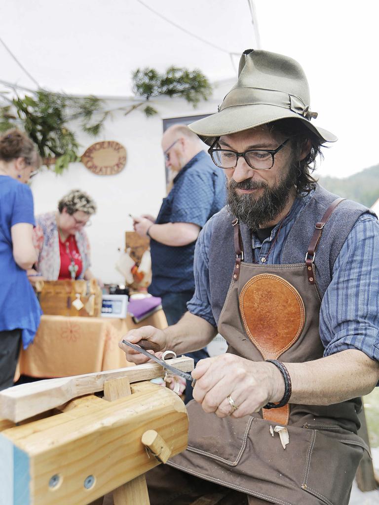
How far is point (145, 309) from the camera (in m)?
3.393
